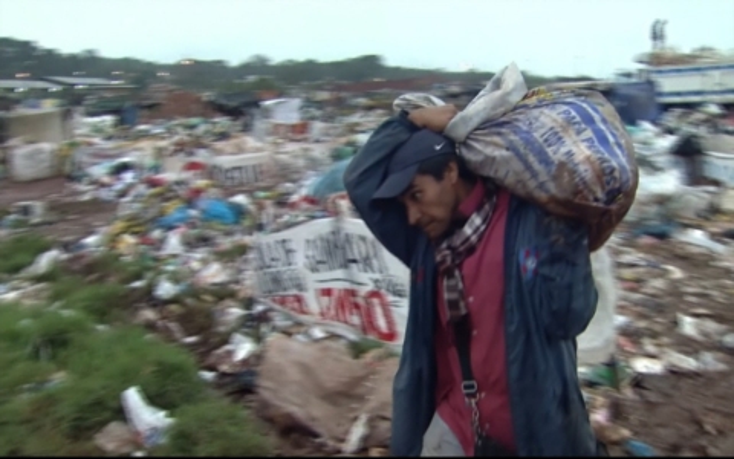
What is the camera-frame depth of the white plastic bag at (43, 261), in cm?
698.0
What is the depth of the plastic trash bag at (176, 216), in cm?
788.9
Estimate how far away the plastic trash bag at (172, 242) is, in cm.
722.7
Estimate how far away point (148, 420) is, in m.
3.340
